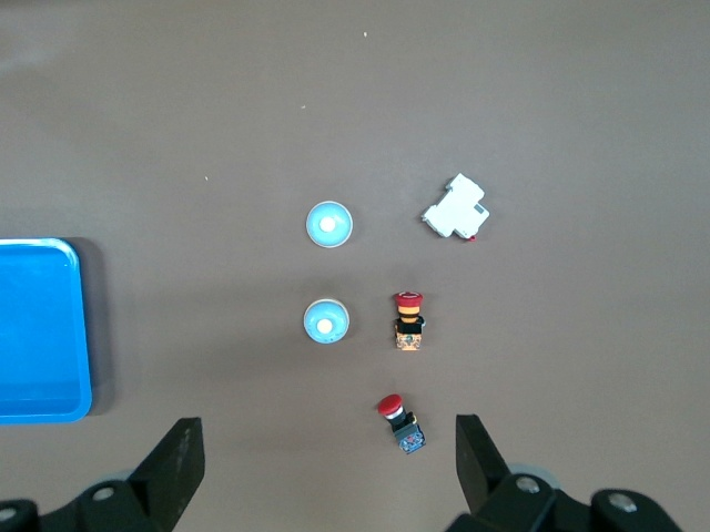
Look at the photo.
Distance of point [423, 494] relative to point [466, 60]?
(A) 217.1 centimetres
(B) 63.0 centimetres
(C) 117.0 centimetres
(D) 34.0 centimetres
(B)
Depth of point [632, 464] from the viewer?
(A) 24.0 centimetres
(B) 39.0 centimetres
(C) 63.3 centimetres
(C)
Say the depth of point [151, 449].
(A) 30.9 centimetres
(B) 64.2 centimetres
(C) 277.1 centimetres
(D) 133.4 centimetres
(B)
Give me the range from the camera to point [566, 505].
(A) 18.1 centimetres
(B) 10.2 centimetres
(B)
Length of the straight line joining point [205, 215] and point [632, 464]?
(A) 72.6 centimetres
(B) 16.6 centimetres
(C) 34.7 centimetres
(A)
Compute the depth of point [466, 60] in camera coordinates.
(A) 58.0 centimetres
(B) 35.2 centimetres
(A)
